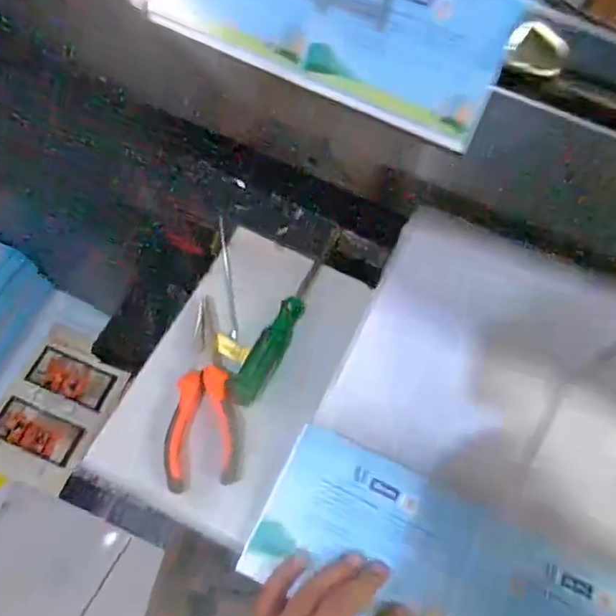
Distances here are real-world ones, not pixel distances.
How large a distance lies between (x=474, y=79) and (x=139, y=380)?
366 millimetres

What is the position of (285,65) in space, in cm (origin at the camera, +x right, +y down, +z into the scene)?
(-1.9, -21.9, 48.0)

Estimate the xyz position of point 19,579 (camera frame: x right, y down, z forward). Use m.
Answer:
(-0.526, 0.497, 1.022)

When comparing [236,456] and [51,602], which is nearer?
[236,456]

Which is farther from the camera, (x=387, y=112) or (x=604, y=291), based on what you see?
(x=387, y=112)

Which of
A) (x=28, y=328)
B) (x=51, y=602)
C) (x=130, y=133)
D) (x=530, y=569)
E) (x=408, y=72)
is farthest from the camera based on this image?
(x=28, y=328)

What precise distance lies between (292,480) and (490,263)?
0.225 meters

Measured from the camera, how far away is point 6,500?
3.482 ft

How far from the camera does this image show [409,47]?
0.418 m

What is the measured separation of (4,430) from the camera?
1.092 meters

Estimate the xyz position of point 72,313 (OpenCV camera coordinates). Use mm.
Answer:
(-492, 10, 1158)

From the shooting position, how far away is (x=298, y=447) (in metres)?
0.423

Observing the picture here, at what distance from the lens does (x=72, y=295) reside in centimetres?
115.8

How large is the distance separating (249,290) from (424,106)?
0.774 feet

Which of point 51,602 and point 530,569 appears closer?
point 530,569

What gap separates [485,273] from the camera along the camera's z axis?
0.385 metres

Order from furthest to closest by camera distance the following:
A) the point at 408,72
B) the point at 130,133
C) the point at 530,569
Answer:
the point at 130,133 → the point at 408,72 → the point at 530,569

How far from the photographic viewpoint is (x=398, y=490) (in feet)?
1.334

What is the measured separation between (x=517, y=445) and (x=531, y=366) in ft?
0.200

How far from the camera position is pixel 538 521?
0.388m

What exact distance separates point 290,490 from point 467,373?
16.3 centimetres

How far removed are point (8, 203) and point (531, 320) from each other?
38.35 inches

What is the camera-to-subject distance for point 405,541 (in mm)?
396
